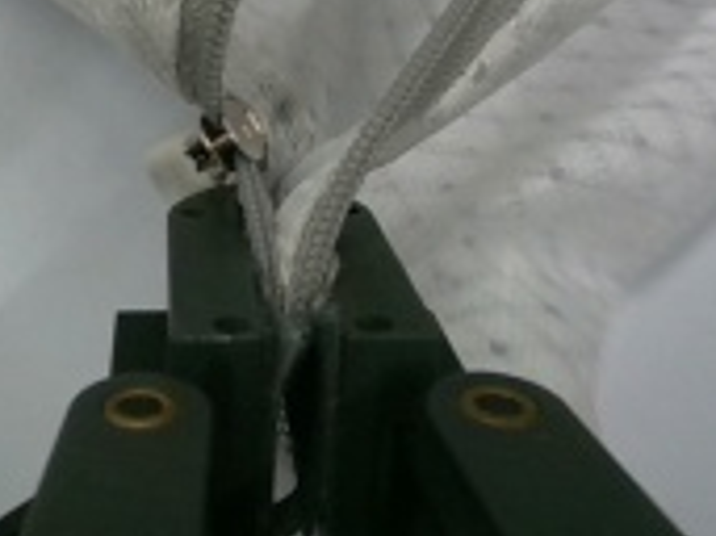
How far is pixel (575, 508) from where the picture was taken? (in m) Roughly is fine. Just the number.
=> 0.07
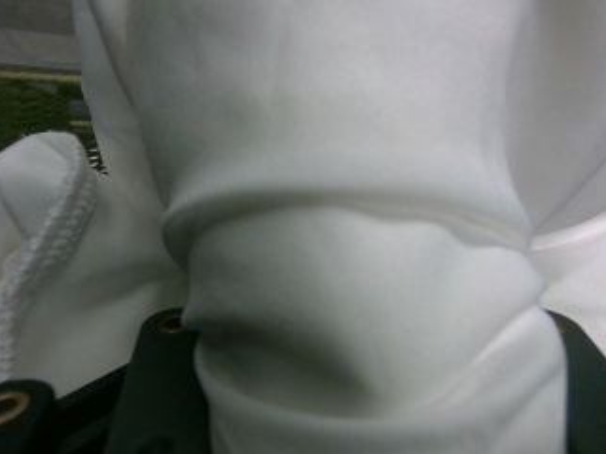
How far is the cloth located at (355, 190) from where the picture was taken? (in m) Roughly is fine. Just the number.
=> 0.06
